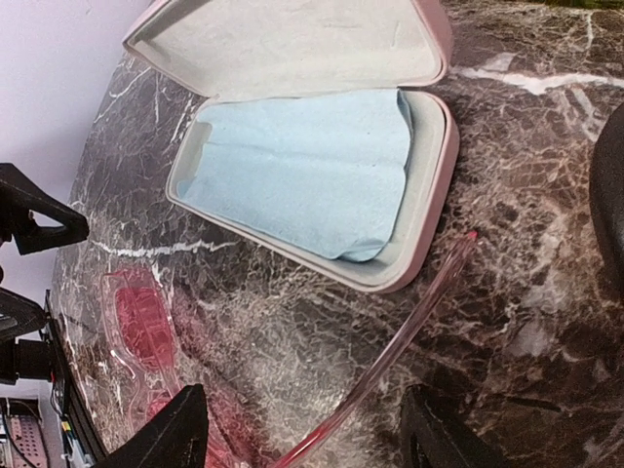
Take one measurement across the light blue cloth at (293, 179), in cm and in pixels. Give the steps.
True size ≈ 5.9 cm
Edge pixels: (276, 238), (317, 97)
Size in pixels = sqrt((317 - 276)^2 + (238 - 97)^2) = 147 px
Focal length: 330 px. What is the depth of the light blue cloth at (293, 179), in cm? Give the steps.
Depth = focal length * true size / size in pixels = 330 * 5.9 / 147 = 13.2 cm
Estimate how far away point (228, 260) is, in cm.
16.8
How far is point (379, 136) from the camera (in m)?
0.114
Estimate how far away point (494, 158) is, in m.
0.095
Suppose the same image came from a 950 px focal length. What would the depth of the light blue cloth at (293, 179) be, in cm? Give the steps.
Depth = focal length * true size / size in pixels = 950 * 5.9 / 147 = 38.1 cm
